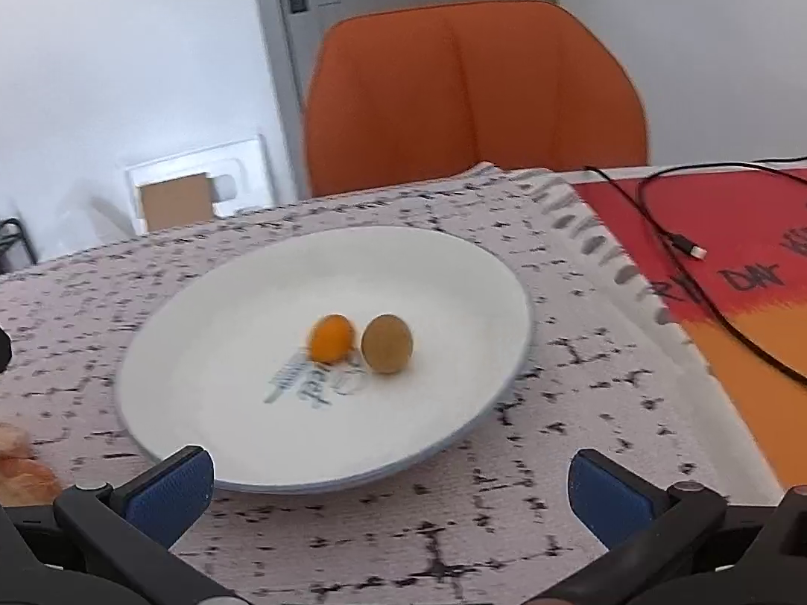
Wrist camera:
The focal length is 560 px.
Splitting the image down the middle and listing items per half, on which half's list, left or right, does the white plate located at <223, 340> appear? Left.
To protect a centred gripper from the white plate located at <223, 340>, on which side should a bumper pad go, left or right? Left.
